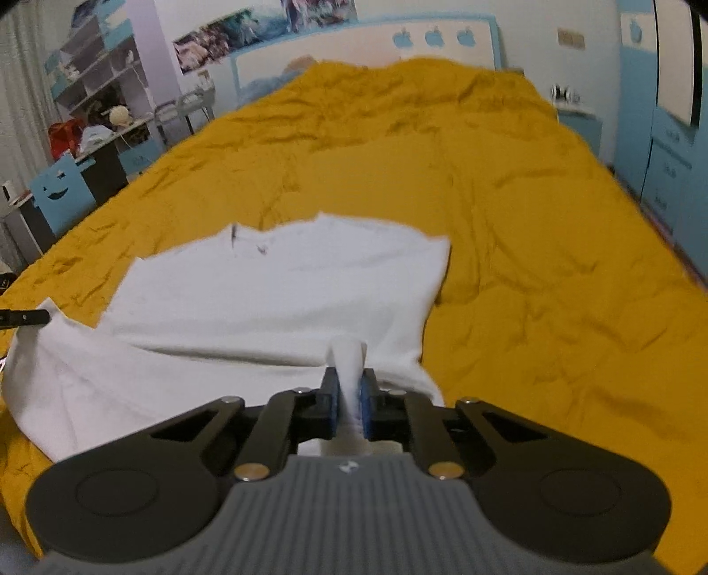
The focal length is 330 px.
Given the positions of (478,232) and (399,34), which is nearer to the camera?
(478,232)

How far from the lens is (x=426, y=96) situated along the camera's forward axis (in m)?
1.024

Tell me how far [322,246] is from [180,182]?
724 mm

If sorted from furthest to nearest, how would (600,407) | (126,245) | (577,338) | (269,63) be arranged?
(269,63) > (126,245) > (577,338) > (600,407)

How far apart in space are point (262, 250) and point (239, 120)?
1.040m

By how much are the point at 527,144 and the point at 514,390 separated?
2.153 feet

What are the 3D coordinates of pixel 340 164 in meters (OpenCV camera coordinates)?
(-0.024, -0.289, 0.670)

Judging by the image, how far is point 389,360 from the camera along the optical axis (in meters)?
0.270

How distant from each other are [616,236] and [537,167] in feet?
0.824

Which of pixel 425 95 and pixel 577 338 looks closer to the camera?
pixel 577 338

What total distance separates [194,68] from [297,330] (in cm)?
231.8

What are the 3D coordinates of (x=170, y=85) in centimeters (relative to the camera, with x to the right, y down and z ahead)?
(-125.9, -148.7, 168.9)

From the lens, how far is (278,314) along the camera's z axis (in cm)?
33.9

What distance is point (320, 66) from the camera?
4.105ft

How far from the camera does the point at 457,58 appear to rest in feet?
4.221

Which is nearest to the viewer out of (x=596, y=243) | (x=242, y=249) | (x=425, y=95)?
(x=596, y=243)

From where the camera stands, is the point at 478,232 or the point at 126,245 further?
the point at 126,245

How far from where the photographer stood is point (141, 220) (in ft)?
2.295

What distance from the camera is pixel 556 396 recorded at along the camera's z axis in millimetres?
203

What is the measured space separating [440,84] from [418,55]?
0.539 metres

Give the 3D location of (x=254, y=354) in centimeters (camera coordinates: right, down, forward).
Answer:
(-8.7, 5.0, 28.6)

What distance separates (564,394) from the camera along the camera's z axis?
20.3 cm

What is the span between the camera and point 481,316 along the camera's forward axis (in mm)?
292
